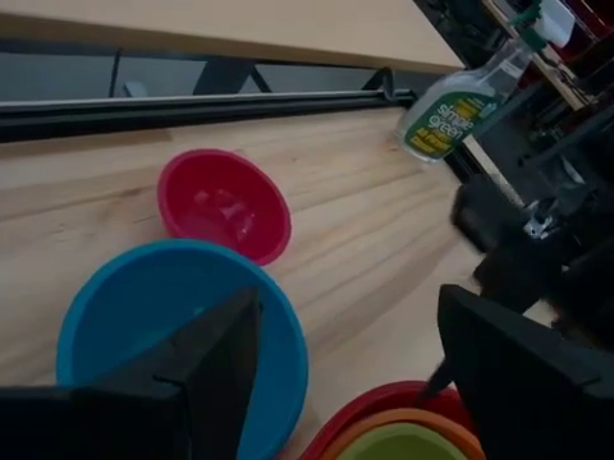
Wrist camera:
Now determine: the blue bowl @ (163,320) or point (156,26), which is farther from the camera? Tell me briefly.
Point (156,26), by depth.
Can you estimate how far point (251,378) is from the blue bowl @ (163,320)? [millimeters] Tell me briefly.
Somewhere around 231 mm.
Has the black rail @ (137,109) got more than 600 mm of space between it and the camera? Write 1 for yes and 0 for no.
0
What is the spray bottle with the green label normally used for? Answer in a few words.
Spraying cleaning liquid
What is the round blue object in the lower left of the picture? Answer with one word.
Bowl
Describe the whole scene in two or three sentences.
Several brightly colored bowls sit on a light wooden table, including a blue one, a tilted magenta one, and a nested group of red, orange and green ones at the bottom. A clear spray bottle with a green label stands near the upper right. Dark gripper parts are visible in the foreground, and a black rail runs along the far side of the table.
